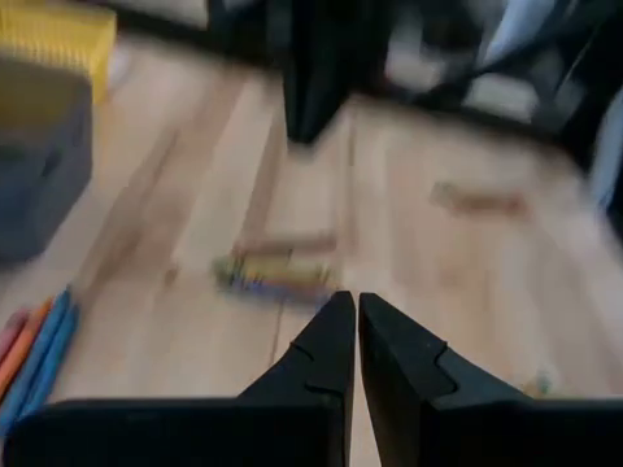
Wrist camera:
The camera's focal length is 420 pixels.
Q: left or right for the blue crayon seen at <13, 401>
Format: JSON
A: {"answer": "left"}
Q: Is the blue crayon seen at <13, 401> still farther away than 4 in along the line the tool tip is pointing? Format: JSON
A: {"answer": false}
